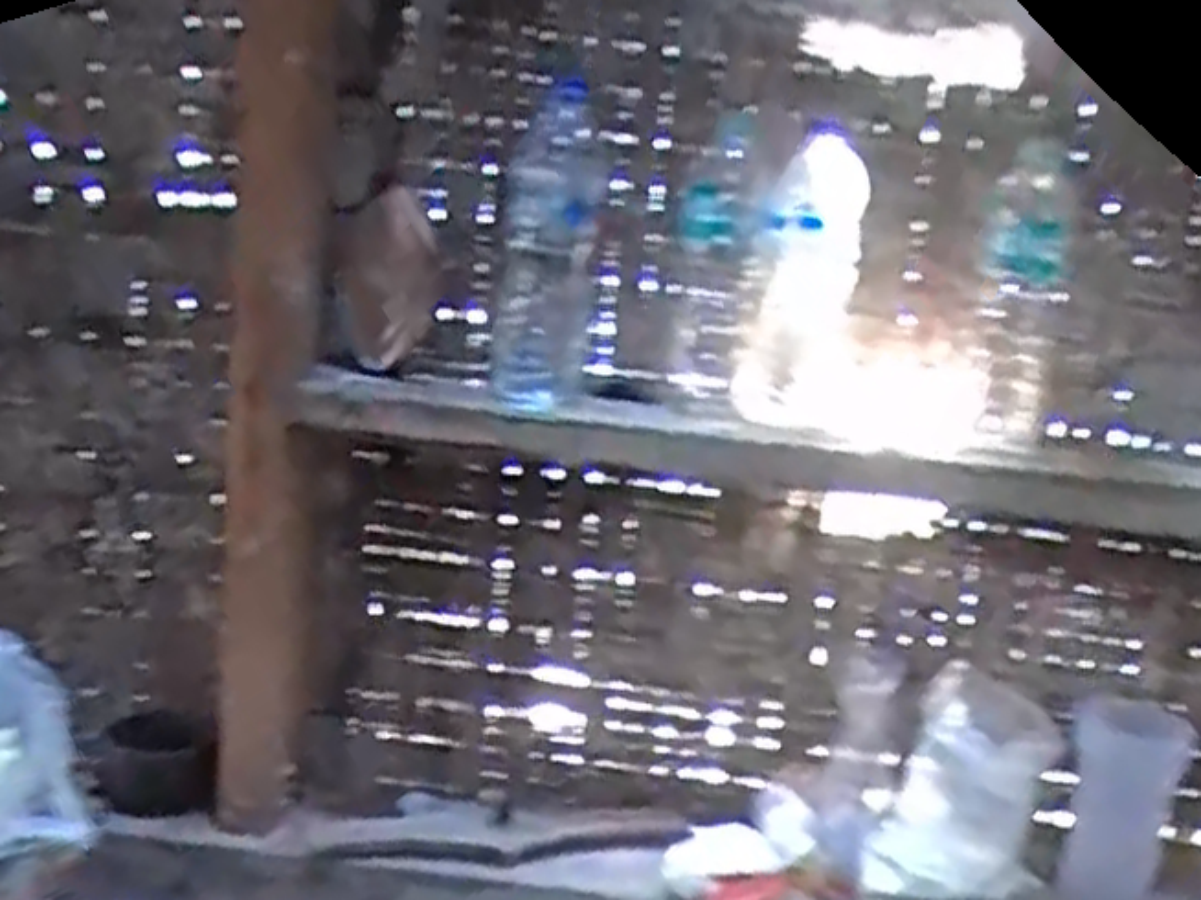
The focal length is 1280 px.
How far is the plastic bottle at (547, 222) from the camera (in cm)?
96.0
